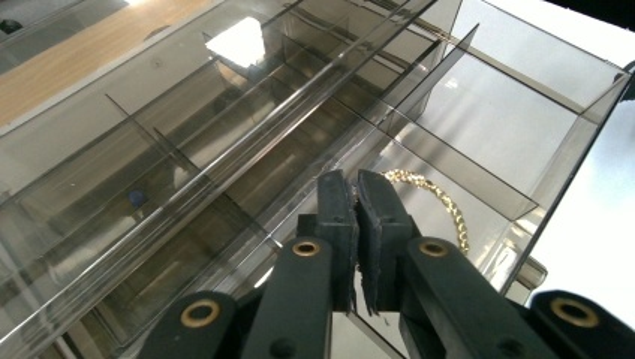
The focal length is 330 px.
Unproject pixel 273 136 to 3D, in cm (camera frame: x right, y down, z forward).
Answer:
(-1.6, -1.5, 11.5)

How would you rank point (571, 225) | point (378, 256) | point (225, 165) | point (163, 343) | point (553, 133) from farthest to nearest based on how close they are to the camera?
1. point (553, 133)
2. point (571, 225)
3. point (225, 165)
4. point (378, 256)
5. point (163, 343)

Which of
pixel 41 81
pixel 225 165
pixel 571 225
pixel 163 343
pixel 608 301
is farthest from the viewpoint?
pixel 41 81

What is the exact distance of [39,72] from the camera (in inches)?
11.60

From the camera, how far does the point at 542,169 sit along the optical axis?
0.22m

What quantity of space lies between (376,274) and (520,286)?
0.489 feet

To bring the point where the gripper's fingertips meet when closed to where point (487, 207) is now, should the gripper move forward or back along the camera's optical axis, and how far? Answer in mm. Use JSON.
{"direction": "forward", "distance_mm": 93}

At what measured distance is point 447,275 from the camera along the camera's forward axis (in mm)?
63

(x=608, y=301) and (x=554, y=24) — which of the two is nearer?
(x=608, y=301)

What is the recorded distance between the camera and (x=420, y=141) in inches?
9.17

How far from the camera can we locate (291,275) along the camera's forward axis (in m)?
0.06

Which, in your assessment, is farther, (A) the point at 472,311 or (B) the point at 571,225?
(B) the point at 571,225

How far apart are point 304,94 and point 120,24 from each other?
0.30 metres

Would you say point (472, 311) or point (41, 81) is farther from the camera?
point (41, 81)

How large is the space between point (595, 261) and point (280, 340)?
218 mm

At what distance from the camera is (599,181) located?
0.21m

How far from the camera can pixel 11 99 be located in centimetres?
27.9

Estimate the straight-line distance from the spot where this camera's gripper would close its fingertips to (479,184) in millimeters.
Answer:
141

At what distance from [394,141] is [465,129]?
5.3 cm

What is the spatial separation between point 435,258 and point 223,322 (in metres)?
0.04

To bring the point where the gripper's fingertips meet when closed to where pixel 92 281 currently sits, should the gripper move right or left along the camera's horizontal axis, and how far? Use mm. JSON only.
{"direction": "left", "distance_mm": 73}

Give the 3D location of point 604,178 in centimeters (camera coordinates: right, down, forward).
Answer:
(19.0, -0.1, 21.3)

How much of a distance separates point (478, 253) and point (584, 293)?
58 millimetres

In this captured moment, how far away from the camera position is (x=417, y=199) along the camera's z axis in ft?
0.69

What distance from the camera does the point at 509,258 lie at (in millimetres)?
190

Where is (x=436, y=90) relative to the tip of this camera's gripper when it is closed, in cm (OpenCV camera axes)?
(8.4, -7.8, 14.2)

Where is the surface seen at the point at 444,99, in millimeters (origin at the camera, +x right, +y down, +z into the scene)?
(98, -62, 251)
